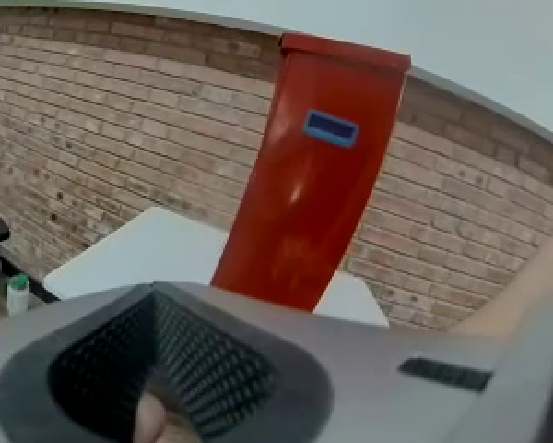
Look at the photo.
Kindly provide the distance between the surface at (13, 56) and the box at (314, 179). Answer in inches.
57

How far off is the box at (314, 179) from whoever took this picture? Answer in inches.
17

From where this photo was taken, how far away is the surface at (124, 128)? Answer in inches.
35

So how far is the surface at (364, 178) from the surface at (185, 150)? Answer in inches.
27

